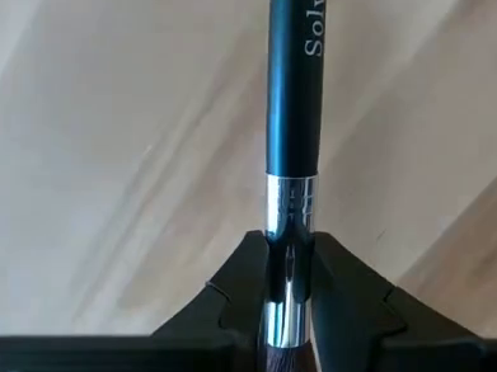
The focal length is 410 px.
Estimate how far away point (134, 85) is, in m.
0.113
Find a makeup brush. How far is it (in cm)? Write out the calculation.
Location: (286, 111)
Opposite edges: (267, 179), (315, 179)
Size in the image = 315 - 267 = 48 px
Real size: about 1.1 cm
Depth = focal length * real size / size in the image = 410 * 1.1 / 48 = 9.4 cm
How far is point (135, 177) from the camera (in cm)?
12.1
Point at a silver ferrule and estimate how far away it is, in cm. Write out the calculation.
Location: (289, 213)
Opposite edges: (286, 347), (291, 178)
Size in the image = sqrt((291 - 286)^2 + (347 - 178)^2) = 169 px
Real size: about 3.9 cm
Depth = focal length * real size / size in the image = 410 * 3.9 / 169 = 9.5 cm
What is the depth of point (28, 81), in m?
0.113
